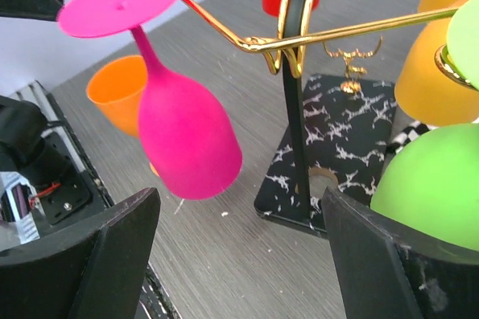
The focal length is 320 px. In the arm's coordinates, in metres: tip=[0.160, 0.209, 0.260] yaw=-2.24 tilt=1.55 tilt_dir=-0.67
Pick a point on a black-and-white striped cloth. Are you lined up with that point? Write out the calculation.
Black-and-white striped cloth: at (415, 128)
Spot straight below the gripper: (286, 313)
Offset right in the image ≈ 0.195 m
Offset up in the image ≈ 0.215 m
Image right, in the arm's axes = (cos(yaw), sin(yaw)) = (cos(-2.24), sin(-2.24)) = (-0.620, -0.784)
Image up, in the arm's axes = (-sin(yaw), cos(yaw)) = (0.784, -0.620)
Move = offset right × image right + offset up × image up = 0.195 × (-0.620, -0.784) + 0.215 × (0.784, -0.620) = (0.048, -0.286) m
New position = tip + move = (0.160, 0.209) + (0.048, -0.286) = (0.208, -0.077) m
Distance to move = √(0.048² + (-0.286)²) = 0.290 m
Lined up (within 0.02 m)? 0.290 ≥ 0.02, so no
